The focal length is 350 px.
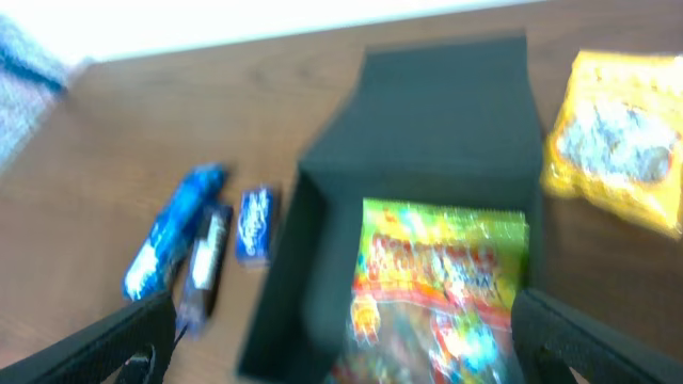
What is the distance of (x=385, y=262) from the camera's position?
0.311 metres

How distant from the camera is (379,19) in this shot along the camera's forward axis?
510 millimetres

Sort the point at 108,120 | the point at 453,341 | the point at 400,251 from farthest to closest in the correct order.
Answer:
the point at 108,120 > the point at 400,251 > the point at 453,341

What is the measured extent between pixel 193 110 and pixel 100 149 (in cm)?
18.5

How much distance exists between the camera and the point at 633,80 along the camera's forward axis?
31.2cm

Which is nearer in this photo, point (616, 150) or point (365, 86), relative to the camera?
point (616, 150)

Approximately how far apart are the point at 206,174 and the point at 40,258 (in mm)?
306

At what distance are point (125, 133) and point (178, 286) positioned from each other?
33.1cm

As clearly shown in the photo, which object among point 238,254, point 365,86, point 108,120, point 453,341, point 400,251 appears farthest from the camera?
point 108,120

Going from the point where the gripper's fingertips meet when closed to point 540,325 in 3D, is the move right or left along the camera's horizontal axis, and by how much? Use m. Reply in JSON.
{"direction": "right", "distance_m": 0.047}

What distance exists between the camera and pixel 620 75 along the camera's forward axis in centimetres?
31.9

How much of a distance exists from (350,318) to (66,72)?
878 mm

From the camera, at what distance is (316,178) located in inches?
13.12

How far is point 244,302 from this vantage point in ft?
1.167

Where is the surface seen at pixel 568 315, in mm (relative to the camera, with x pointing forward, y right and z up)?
(75, 51, -28)

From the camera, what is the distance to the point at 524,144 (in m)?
0.271

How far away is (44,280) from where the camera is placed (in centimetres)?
46.9

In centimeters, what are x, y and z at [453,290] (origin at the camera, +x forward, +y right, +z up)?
(28.4, 9.4, -8.3)

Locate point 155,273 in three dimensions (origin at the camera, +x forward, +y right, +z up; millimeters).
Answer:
(370, -197, -90)

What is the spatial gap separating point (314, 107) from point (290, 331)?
0.925 ft

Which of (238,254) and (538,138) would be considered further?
(238,254)

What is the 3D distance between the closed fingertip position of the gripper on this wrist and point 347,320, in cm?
22.9

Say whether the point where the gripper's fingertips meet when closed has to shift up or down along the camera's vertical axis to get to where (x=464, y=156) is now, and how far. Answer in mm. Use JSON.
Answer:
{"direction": "up", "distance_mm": 62}

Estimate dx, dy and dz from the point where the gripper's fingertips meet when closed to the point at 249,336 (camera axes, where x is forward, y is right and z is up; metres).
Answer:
(0.158, -0.065, -0.073)

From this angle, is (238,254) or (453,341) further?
(238,254)

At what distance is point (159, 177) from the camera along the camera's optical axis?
1.627 ft

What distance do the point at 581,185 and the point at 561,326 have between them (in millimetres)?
266
